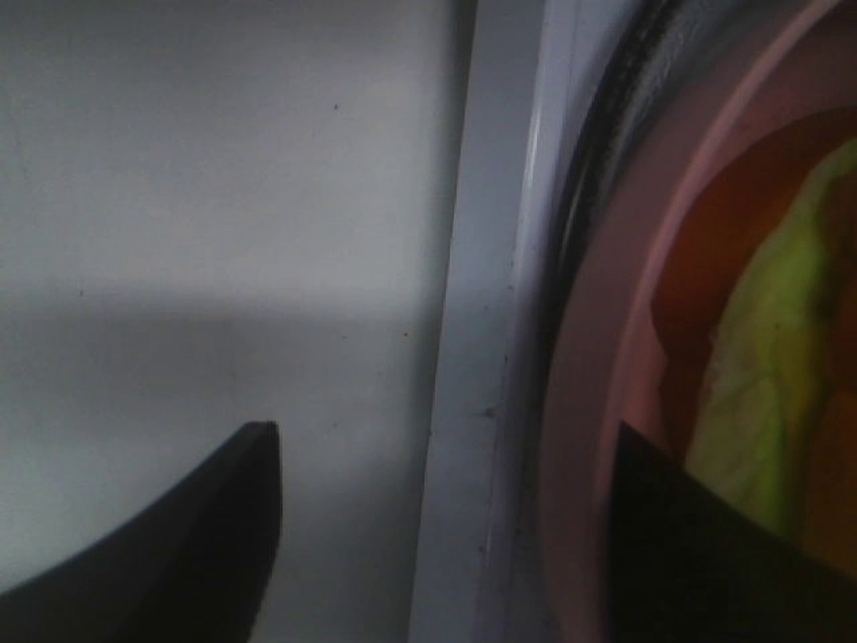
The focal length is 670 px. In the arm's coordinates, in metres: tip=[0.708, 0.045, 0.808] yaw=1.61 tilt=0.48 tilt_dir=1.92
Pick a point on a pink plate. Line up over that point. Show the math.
Pink plate: pixel (599, 403)
Where the gripper would land: (317, 367)
Gap right in the image: about 0.024 m
Gap up in the image: about 0.014 m, after correcting for the viewing angle (in raw pixels, the point is below the landing spot)
Image right, in the arm's axes = (cos(yaw), sin(yaw)) = (cos(1.61), sin(1.61)) = (-0.039, 0.999)
Image up, in the arm's axes = (-sin(yaw), cos(yaw)) = (-0.999, -0.039)
Move = gap right * image right + gap up * image up = 0.024 * (-0.039, 0.999) + 0.014 * (-0.999, -0.039) = (-0.015, 0.023) m
Goal = tip + move = (0.708, 0.045) + (-0.015, 0.023) = (0.693, 0.068) m
Distance to move = sqrt((-0.015)^2 + 0.023^2) = 0.027 m
Already lined up (within 0.02 m)? 0.027 >= 0.02, so no
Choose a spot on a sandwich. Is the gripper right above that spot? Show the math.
Sandwich: pixel (766, 403)
Where the gripper would land: (317, 367)
Gap right in the image: about 0.068 m
Gap up in the image: about 0.006 m, after correcting for the viewing angle (in raw pixels, the point is below the landing spot)
Image right, in the arm's axes = (cos(yaw), sin(yaw)) = (cos(1.61), sin(1.61)) = (-0.039, 0.999)
Image up, in the arm's axes = (-sin(yaw), cos(yaw)) = (-0.999, -0.039)
Move = gap right * image right + gap up * image up = 0.068 * (-0.039, 0.999) + 0.006 * (-0.999, -0.039) = (-0.009, 0.068) m
Goal = tip + move = (0.708, 0.045) + (-0.009, 0.068) = (0.699, 0.113) m
Distance to move = sqrt((-0.009)^2 + 0.068^2) = 0.069 m
Lined up (within 0.02 m)? 0.069 >= 0.02, so no
